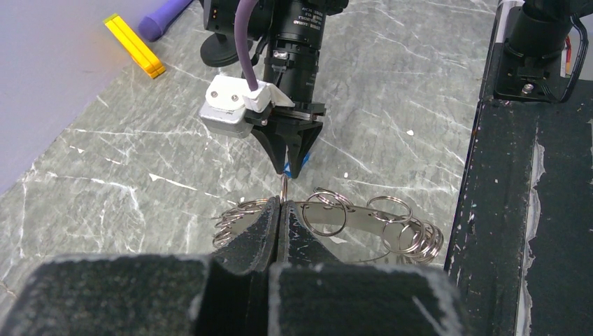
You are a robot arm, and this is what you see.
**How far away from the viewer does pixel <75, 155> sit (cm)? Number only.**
55

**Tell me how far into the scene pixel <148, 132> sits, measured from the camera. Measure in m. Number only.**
0.53

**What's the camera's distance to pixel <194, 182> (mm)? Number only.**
448

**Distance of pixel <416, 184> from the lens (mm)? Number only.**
366

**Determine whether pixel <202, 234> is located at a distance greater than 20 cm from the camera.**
Yes

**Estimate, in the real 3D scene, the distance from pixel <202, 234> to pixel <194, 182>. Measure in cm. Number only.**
9

